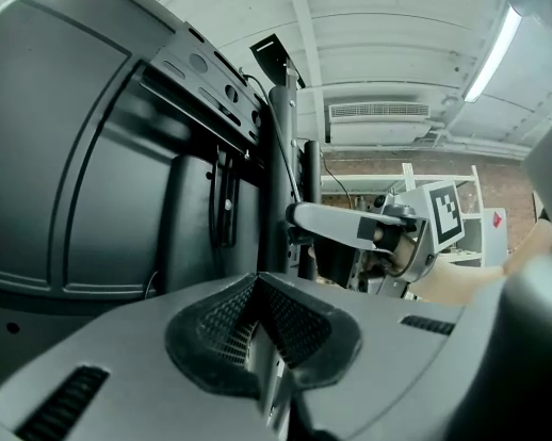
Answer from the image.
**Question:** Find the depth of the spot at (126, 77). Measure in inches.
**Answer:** approx. 4.4 inches

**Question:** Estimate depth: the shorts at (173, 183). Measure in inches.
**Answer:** I can't spot any shorts.

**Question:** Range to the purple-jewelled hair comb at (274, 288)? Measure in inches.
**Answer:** I can't tell, because I don't see any purple-jewelled hair comb.

